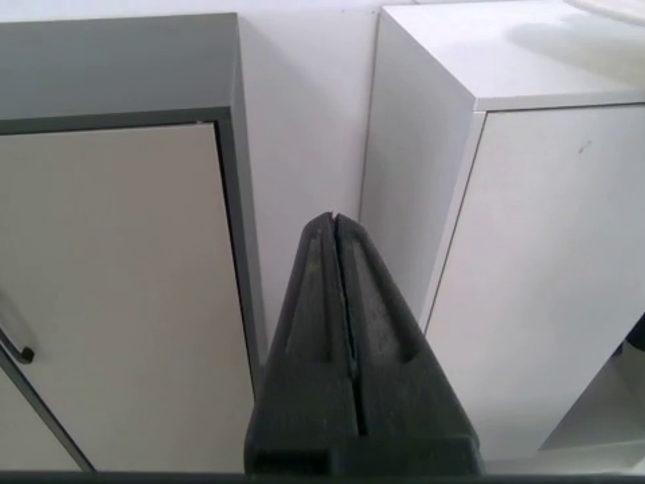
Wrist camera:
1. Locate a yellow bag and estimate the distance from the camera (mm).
I can't find the yellow bag in this picture.
2. Judge whether the grey-topped cabinet at (45, 67) lies more than 500 millimeters away from the camera. (yes/no)
No.
3. The spot at (182, 363): less than 410 millimeters from camera? (yes/no)
Yes.
